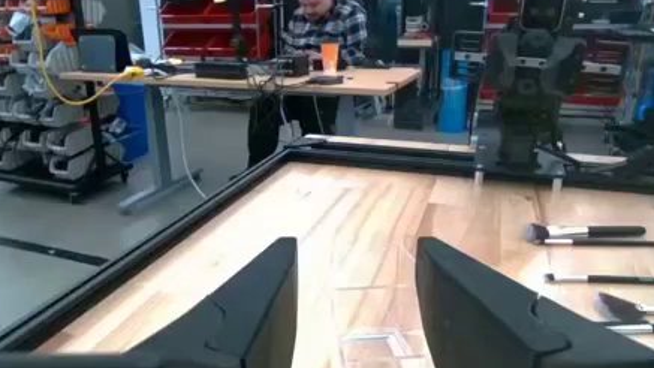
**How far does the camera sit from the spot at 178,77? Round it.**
2.4 metres.

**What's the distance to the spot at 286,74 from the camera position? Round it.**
2.3 metres.

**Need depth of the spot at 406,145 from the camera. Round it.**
0.9 metres.

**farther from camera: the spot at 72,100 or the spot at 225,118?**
The spot at 225,118.

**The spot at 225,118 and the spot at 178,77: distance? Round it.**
2.4 metres.

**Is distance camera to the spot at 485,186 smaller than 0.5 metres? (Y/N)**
N.

